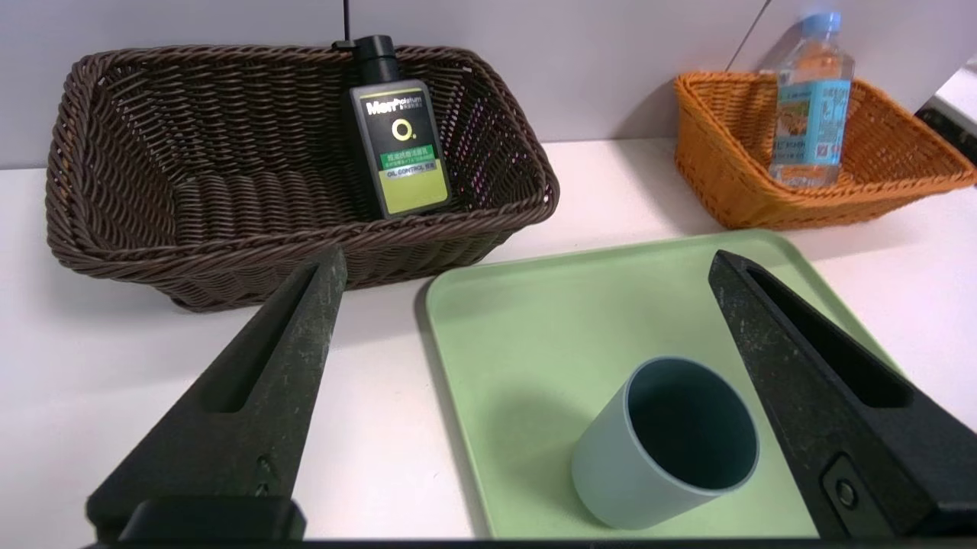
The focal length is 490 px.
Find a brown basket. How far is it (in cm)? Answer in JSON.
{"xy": [204, 189], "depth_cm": 39.6}
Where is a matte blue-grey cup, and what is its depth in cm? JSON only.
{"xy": [666, 452], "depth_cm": 30.3}
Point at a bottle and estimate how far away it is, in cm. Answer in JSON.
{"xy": [815, 71], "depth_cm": 49.1}
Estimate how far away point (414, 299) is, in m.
0.39
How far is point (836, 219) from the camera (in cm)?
52.5
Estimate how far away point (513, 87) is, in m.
0.47
